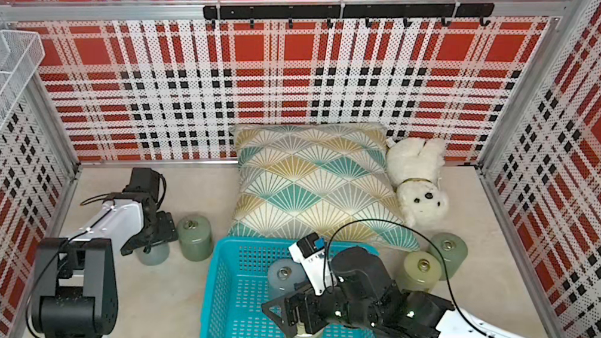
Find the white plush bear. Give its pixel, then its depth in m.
(415, 167), 1.103 m
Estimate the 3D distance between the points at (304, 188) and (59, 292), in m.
0.55
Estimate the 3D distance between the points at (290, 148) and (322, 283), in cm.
46.3
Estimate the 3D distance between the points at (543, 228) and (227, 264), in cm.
75.5
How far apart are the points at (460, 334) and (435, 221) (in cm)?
58.0
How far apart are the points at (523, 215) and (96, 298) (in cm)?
104.9
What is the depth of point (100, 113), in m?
1.16
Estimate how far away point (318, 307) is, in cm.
68.4
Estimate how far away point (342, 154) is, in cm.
103.0
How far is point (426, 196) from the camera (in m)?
1.04
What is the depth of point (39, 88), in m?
1.07
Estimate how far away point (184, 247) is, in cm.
101.1
